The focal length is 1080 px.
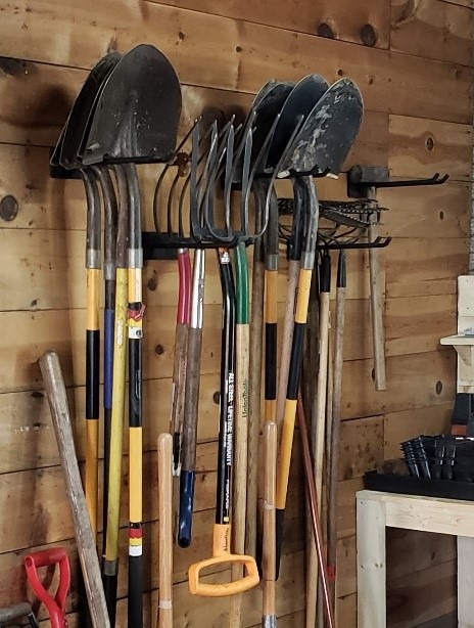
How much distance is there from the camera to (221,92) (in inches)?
88.1

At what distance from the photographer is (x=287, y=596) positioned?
8.08 feet

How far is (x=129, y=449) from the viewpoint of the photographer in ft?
6.61

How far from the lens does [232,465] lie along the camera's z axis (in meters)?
2.14

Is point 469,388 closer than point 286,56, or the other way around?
point 286,56

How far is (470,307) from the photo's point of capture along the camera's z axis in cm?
288

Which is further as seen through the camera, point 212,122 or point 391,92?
point 391,92

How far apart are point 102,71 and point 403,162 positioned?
1053 mm

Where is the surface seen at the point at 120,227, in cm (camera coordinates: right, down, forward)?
(-21, -15, 193)

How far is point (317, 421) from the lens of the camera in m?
2.38

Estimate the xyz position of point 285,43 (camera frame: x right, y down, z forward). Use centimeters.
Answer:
(11, -59, 238)

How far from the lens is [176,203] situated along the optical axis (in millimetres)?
2172

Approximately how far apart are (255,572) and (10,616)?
0.49 m

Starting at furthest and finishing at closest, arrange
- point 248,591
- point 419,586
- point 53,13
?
point 419,586 → point 248,591 → point 53,13

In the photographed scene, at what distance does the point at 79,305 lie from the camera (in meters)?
2.00

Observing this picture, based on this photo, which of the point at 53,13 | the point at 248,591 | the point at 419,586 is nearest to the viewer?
the point at 53,13

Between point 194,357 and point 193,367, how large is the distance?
0.02m

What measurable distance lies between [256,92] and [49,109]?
553mm

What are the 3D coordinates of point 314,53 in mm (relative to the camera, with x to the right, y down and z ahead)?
(175, -589, 2451)

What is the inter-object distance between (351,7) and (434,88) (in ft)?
1.22

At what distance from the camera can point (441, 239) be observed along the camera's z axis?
112 inches

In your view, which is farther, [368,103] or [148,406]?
[368,103]

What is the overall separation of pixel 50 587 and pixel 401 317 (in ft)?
3.88
